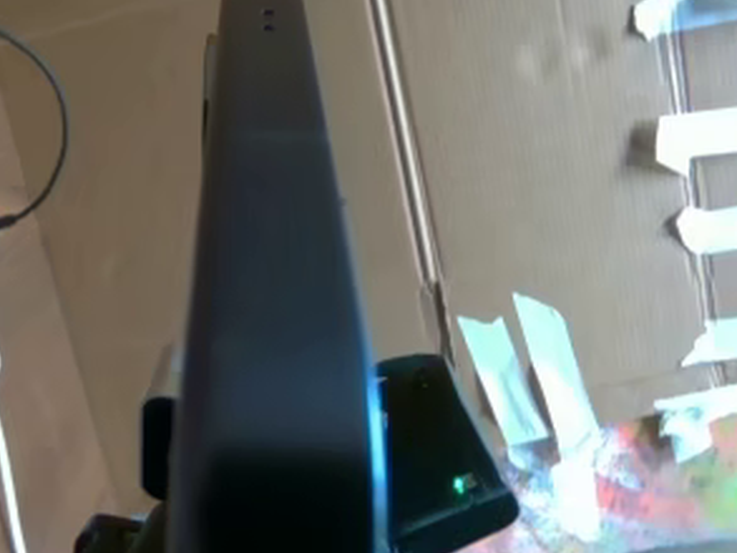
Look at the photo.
depth to the surface at (242, 300) = 6.4 cm
3D dist the surface at (411, 403) to the surface at (242, 300) = 24.8 cm
farther one between the surface at (574, 59) and the surface at (662, 514) = the surface at (662, 514)
depth reading for the surface at (579, 136) = 97.5 cm
foreground pick, the surface at (109, 426) vs the surface at (411, 403) = the surface at (411, 403)
estimated 3D distance, the surface at (574, 59) to the surface at (662, 514) = 57.0 cm
